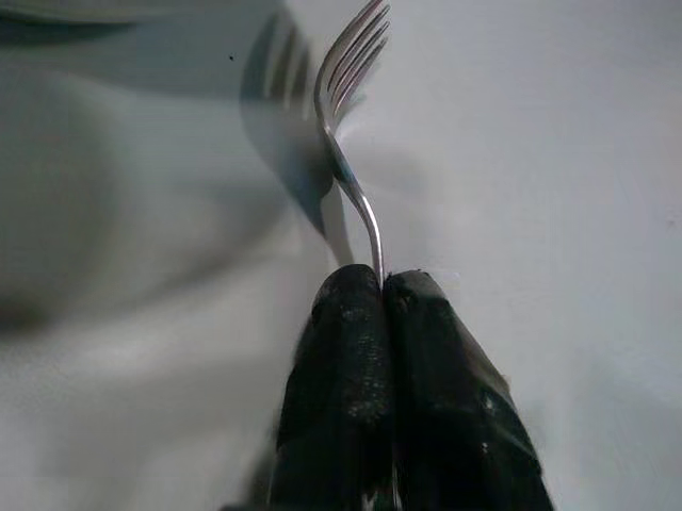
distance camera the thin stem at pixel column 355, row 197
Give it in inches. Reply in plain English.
It's roughly 4.2 inches from the lens.
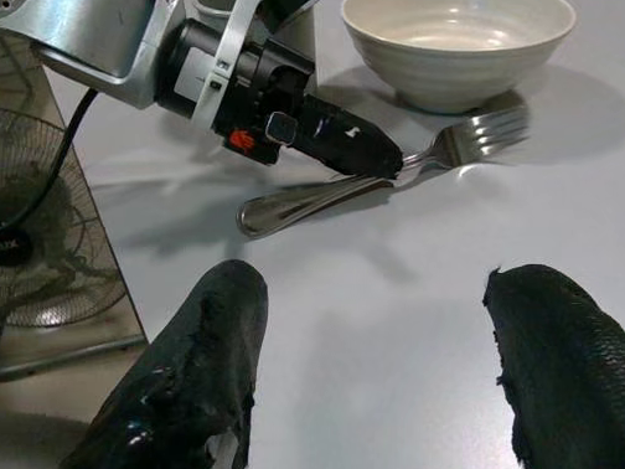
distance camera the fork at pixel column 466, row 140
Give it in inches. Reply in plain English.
It's roughly 12.7 inches from the lens.
